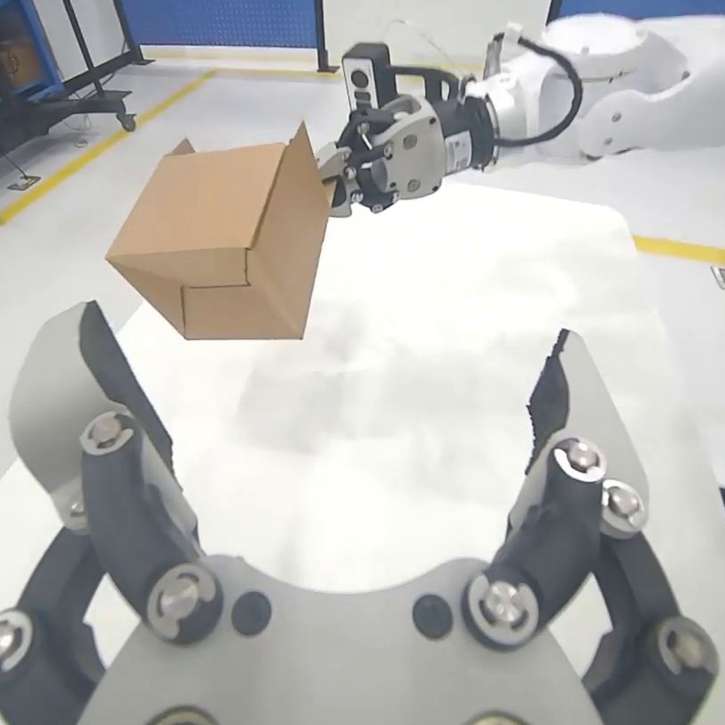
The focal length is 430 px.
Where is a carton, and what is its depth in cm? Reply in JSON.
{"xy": [219, 252], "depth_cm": 19.1}
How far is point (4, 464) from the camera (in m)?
1.006
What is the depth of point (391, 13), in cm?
262.9
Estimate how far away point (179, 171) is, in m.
0.230
